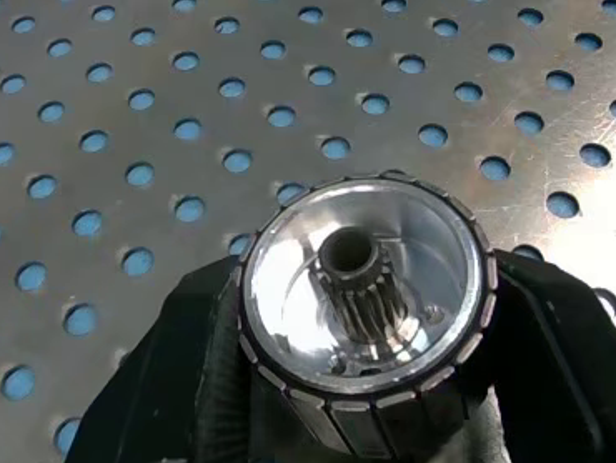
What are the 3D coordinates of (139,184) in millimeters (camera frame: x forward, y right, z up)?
(156, -40, 11)

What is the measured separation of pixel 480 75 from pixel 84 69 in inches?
4.13

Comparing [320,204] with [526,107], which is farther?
[526,107]

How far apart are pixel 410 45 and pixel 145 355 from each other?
12.0cm

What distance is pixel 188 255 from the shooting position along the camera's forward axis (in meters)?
0.144

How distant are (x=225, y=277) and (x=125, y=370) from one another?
0.026 metres

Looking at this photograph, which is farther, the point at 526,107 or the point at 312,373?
the point at 526,107

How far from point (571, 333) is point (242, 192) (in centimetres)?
9.0

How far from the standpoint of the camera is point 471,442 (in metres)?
0.111

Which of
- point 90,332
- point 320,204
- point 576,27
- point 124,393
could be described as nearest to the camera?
point 124,393

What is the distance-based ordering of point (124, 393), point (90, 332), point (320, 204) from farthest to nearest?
point (90, 332), point (320, 204), point (124, 393)

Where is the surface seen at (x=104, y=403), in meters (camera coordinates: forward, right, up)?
(0.074, -0.023, -0.019)

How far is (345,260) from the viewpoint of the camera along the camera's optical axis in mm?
97

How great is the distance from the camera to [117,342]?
0.135 m

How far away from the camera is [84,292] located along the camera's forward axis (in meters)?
0.142

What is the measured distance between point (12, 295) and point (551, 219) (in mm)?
117

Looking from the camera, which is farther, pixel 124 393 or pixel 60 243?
pixel 60 243

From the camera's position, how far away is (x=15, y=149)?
0.162 metres

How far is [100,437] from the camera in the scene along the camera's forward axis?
70 millimetres

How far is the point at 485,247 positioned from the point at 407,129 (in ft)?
0.226

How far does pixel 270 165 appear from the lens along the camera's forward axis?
15.5cm

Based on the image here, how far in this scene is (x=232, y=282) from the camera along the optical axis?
0.327 feet

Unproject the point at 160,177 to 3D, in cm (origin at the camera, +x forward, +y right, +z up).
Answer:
(15.5, -3.5, 1.3)
